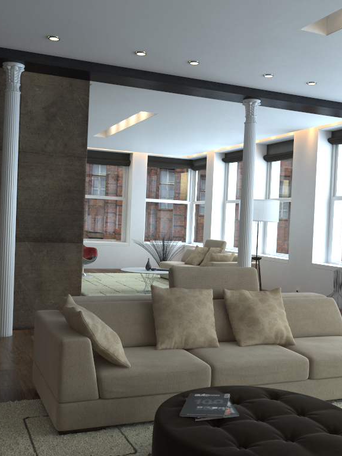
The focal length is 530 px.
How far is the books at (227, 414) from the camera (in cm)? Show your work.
Edges: (182, 409), (234, 406)
Real span ~ 26.4 cm
Span in the image = sqrt((234 - 182)**2 + (409 - 406)**2) = 52 px
Depth = focal length * real span / span in the image = 530 * 26.4 / 52 = 269.1 cm
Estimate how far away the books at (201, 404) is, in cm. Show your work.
Edges: (183, 405), (227, 405)
Real span ~ 22.2 cm
Span in the image = 227 - 183 = 44 px
Depth = focal length * real span / span in the image = 530 * 22.2 / 44 = 267.4 cm
